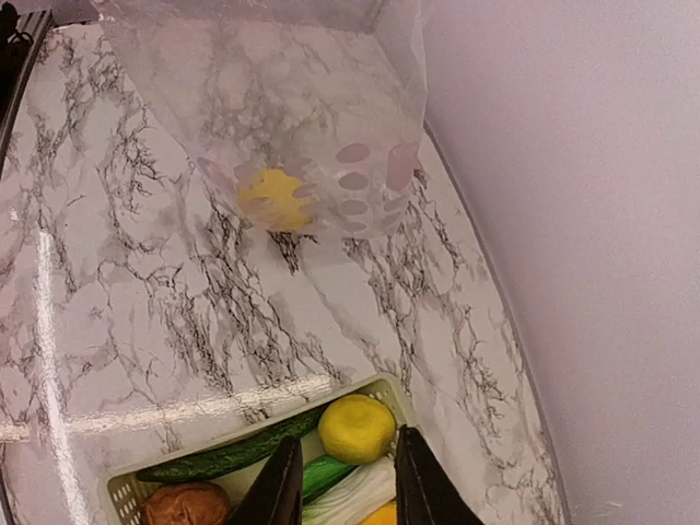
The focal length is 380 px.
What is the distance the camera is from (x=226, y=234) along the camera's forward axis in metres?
0.44

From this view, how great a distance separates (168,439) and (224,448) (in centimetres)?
6.5

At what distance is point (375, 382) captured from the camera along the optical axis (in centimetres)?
35.9

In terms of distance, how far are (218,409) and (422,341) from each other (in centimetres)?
26.9

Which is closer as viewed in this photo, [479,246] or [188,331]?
[188,331]

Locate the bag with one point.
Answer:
(273, 200)

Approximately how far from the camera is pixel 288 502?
0.07 metres

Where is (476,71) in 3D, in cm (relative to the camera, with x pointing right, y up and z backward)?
(23.6, 32.8, -57.5)

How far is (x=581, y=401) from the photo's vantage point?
1.496 feet

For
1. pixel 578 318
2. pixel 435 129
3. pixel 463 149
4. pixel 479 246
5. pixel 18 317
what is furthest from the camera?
pixel 435 129

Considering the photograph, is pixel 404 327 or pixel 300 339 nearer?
pixel 300 339

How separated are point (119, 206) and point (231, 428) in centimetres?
29.2

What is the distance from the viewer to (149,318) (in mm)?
370

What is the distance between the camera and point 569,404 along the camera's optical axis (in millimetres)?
475

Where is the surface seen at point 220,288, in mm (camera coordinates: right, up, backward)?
(-138, -32, -415)

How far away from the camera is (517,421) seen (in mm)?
481

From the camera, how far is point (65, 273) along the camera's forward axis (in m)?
0.35

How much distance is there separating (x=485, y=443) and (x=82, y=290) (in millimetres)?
538
